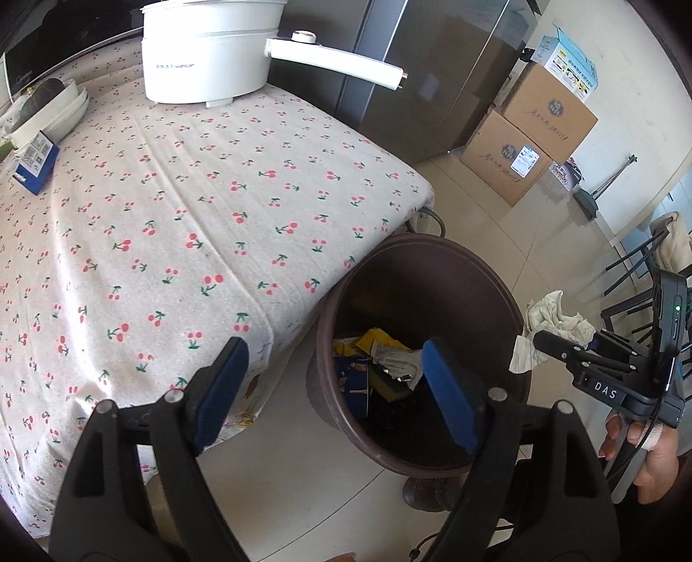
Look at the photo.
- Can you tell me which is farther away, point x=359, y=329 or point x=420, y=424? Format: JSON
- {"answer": "point x=359, y=329"}
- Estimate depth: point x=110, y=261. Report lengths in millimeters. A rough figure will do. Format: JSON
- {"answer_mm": 153}
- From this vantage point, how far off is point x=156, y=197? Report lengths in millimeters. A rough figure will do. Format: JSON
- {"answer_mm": 197}
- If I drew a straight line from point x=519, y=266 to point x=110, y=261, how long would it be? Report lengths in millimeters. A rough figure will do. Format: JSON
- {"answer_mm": 1028}
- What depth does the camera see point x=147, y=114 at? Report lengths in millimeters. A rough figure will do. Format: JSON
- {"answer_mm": 270}
